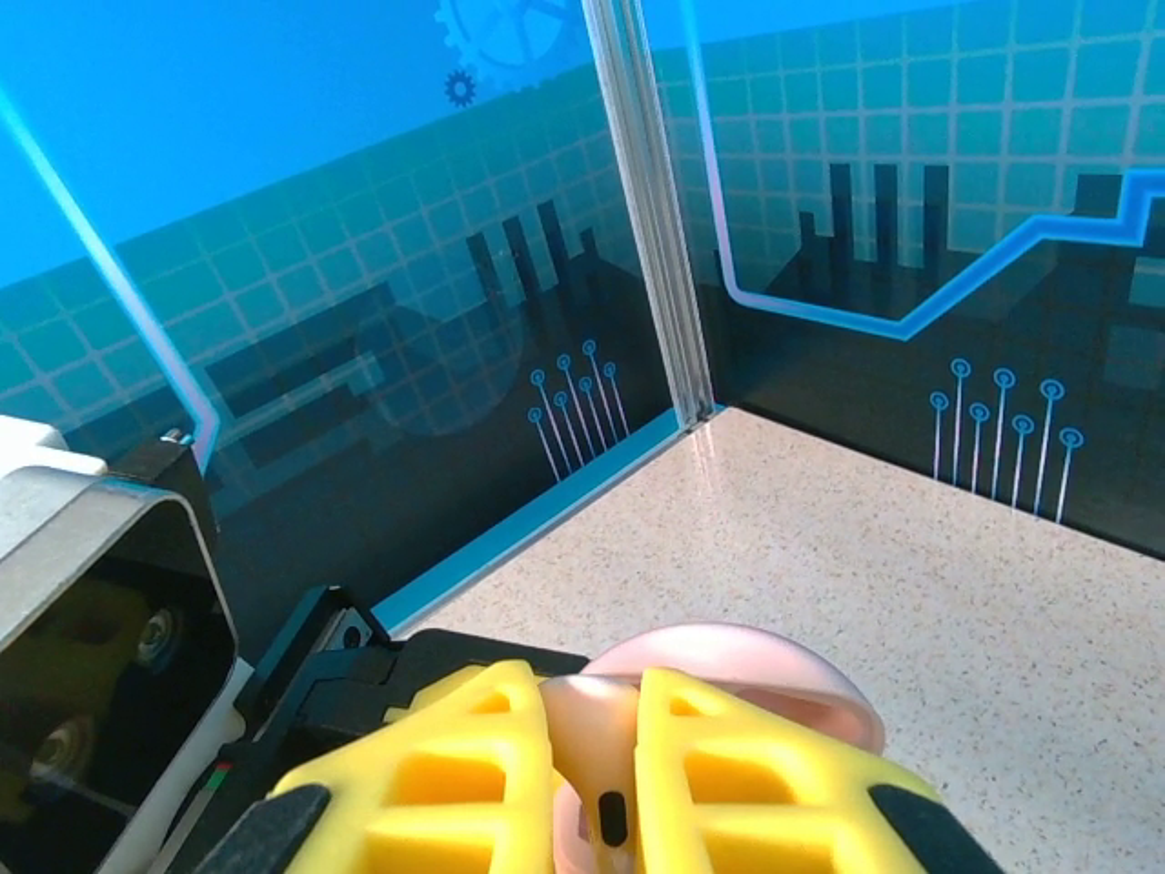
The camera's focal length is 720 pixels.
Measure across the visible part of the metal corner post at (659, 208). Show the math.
True size: about 5.2 cm
Opposite edges: (631, 215), (677, 205)
Size in the image = sqrt((677 - 631)^2 + (215 - 205)^2) = 47 px
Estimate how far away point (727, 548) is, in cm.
68.0
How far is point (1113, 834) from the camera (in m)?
0.409
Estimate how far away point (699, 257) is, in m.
0.806
